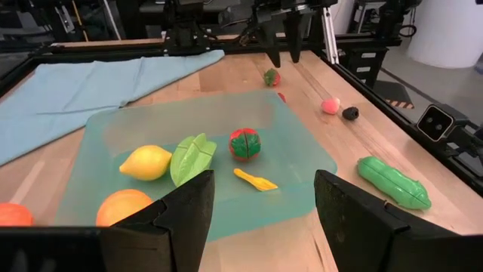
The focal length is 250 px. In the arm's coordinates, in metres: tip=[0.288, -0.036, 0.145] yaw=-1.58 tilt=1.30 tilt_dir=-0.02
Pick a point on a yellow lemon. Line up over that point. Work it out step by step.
Yellow lemon: pixel (145, 165)
Spot straight below the gripper: below the picture
Gap right in the picture ≈ -0.125 m
Gap up in the picture ≈ 0.138 m
Picture right, in the arm's axes = (cos(yaw), sin(yaw)) = (cos(-1.58), sin(-1.58)) = (-0.009, -1.000)
Picture up, in the arm's axes = (-sin(yaw), cos(yaw)) = (1.000, -0.009)
Move = gap right × picture right + gap up × picture up = -0.125 × (-0.009, -1.000) + 0.138 × (1.000, -0.009) = (0.139, 0.124) m
New position = tip + move = (0.288, -0.036) + (0.139, 0.124) = (0.427, 0.088) m
Length of the move = √(0.139² + 0.124²) = 0.186 m
Already lined up (within 0.02 m)? 0.186 ≥ 0.02, so no
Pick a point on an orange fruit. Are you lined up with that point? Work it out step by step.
Orange fruit: pixel (128, 200)
Spot straight below the gripper: below the picture
Gap right in the picture ≈ -0.115 m
Gap up in the picture ≈ 0.071 m
Picture right, in the arm's axes = (cos(yaw), sin(yaw)) = (cos(-1.58), sin(-1.58)) = (-0.009, -1.000)
Picture up, in the arm's axes = (-sin(yaw), cos(yaw)) = (1.000, -0.009)
Move = gap right × picture right + gap up × picture up = -0.115 × (-0.009, -1.000) + 0.071 × (1.000, -0.009) = (0.072, 0.114) m
New position = tip + move = (0.288, -0.036) + (0.072, 0.114) = (0.360, 0.078) m
Length of the move = √(0.072² + 0.114²) = 0.135 m
Lined up (within 0.02 m)? 0.135 ≥ 0.02, so no
